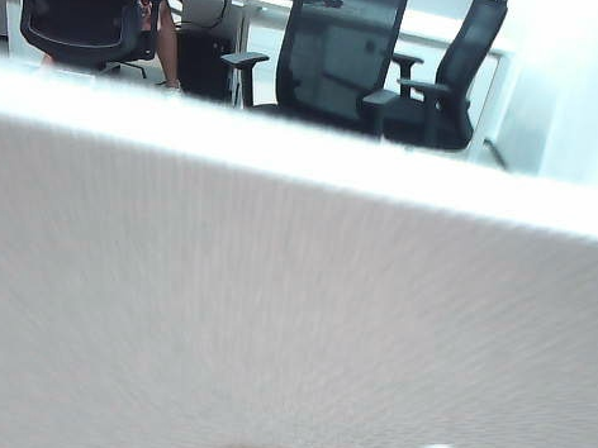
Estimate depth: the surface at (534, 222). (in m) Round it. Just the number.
0.11
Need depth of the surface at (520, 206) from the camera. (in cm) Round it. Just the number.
11
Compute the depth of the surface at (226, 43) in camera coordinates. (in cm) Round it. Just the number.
307
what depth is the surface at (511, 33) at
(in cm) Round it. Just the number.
261
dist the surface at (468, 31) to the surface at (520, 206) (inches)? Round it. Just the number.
81
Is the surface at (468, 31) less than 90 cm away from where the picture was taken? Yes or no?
no
